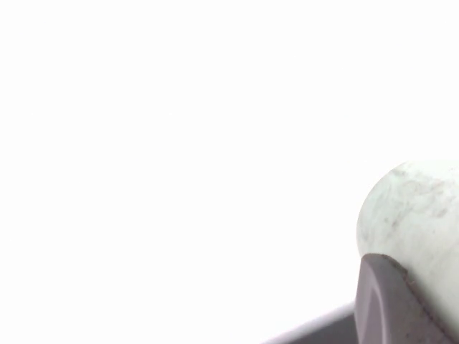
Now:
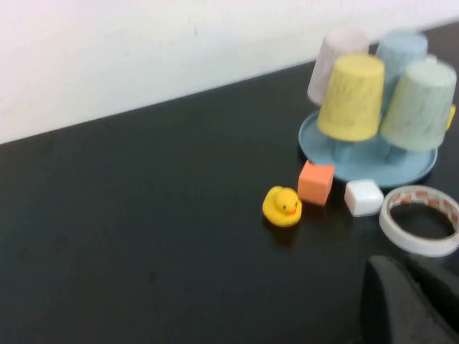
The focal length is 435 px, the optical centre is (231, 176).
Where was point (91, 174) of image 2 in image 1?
out of view
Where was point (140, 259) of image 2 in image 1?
out of view
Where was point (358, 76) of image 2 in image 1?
out of view
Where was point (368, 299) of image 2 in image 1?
on the gripper
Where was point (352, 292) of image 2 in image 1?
out of view
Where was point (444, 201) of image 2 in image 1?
out of view
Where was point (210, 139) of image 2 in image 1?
out of view
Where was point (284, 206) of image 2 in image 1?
out of view
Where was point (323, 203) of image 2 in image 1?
out of view
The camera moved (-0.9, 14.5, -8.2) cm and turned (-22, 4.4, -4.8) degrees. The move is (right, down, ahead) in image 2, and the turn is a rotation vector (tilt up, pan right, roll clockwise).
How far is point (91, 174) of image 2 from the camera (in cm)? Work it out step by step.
Same point in image 1: out of view, so can't triangulate
Depth by eye ~ 59.9 cm
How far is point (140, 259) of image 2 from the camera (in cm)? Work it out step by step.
Same point in image 1: out of view, so can't triangulate
Depth by eye ~ 48.4 cm
